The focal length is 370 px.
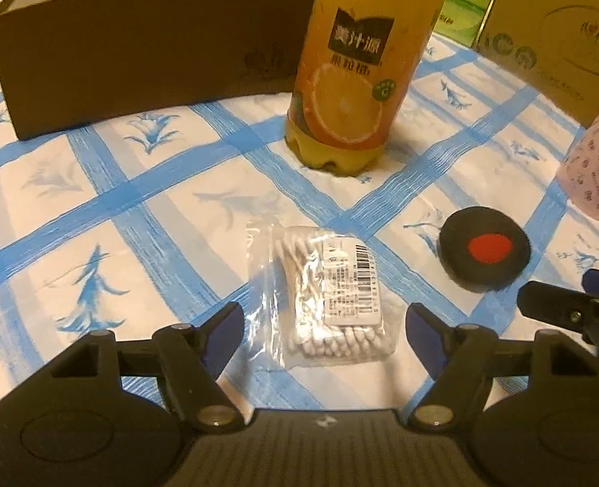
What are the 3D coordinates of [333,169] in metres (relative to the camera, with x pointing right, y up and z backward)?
(0.026, 0.058, -0.287)

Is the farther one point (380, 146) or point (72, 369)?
point (380, 146)

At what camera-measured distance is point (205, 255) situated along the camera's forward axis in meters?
0.22

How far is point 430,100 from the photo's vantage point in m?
0.39

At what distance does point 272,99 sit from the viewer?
1.101 ft

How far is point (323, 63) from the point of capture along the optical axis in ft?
0.74

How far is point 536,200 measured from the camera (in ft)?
1.01

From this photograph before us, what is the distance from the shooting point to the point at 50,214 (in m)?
0.22

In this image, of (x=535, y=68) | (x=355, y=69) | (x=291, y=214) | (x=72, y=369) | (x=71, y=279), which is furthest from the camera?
(x=535, y=68)

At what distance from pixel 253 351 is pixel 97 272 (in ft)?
0.35

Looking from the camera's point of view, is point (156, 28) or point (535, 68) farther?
point (535, 68)

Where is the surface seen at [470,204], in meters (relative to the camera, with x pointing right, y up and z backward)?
(0.145, 0.032, -0.291)

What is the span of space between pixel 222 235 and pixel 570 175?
0.37 metres

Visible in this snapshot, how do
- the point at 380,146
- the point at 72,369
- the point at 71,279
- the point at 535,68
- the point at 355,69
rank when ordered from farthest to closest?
the point at 535,68, the point at 380,146, the point at 355,69, the point at 71,279, the point at 72,369

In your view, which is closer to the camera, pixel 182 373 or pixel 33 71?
pixel 182 373

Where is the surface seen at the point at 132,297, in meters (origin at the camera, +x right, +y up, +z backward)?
(-0.097, -0.032, -0.198)

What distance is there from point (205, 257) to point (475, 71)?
0.50m

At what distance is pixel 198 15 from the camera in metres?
0.24

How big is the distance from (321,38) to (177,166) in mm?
139

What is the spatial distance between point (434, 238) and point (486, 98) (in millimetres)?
296

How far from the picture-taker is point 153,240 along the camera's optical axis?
0.22 m

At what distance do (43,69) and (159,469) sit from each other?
0.29 m

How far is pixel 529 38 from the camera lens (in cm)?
46.1
